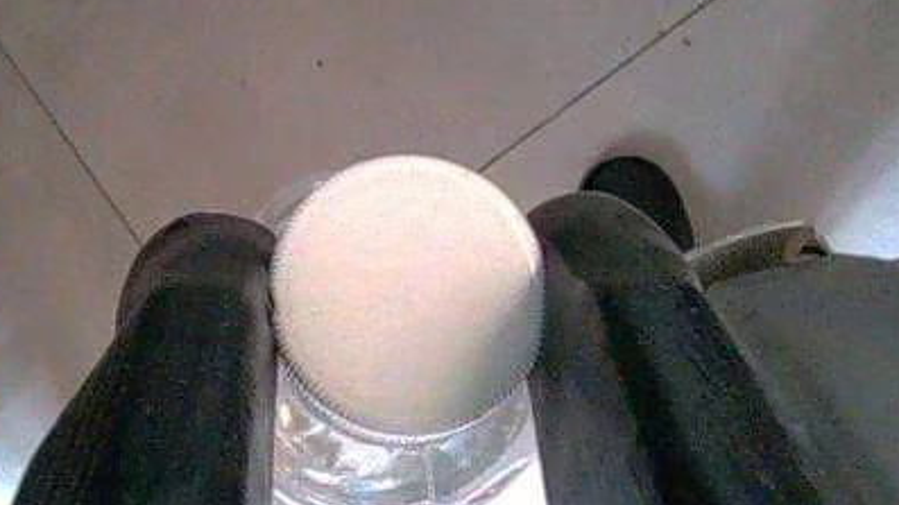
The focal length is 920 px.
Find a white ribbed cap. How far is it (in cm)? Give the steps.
Position in the image: (406, 266)
Edge pixels: (407, 157), (407, 433)
Apparent span = 433 - 157 = 276 px
Real span ≈ 2.7 cm
Distance = focal length * real span / apparent span = 920 * 2.7 / 276 = 9.0 cm
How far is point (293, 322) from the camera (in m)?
0.09
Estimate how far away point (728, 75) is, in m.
0.58
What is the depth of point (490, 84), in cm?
61.9
